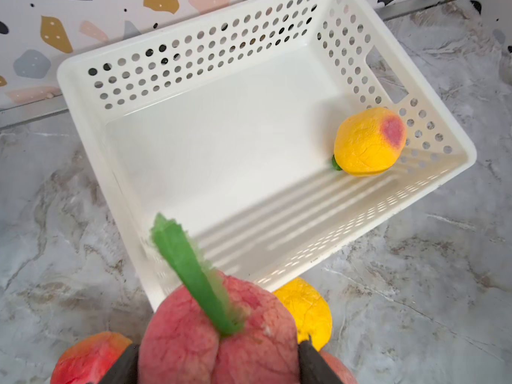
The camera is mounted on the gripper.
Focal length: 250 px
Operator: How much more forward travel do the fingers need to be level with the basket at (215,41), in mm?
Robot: 265 mm in the pointing direction.
